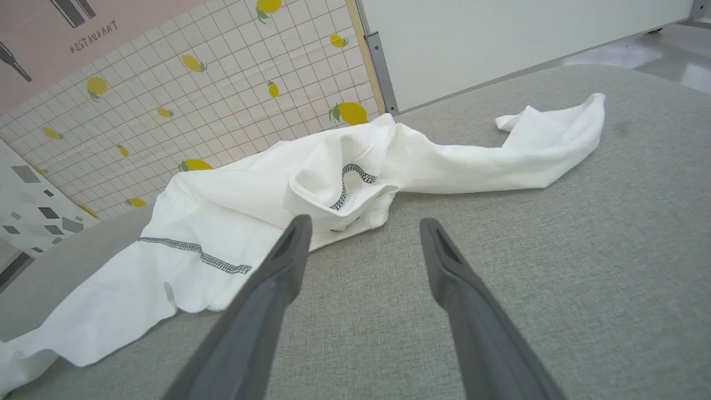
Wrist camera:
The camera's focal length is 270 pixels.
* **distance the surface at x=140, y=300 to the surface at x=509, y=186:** 33.8 centimeters
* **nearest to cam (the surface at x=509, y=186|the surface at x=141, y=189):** the surface at x=509, y=186
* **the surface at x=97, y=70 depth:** 76.9 centimeters
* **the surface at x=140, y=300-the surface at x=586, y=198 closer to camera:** the surface at x=586, y=198
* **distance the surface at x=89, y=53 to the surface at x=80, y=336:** 89.8 centimeters
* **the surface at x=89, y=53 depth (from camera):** 73.9 centimeters
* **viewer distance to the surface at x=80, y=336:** 23.2 centimeters
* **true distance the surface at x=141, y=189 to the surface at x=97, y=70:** 44.0 centimeters
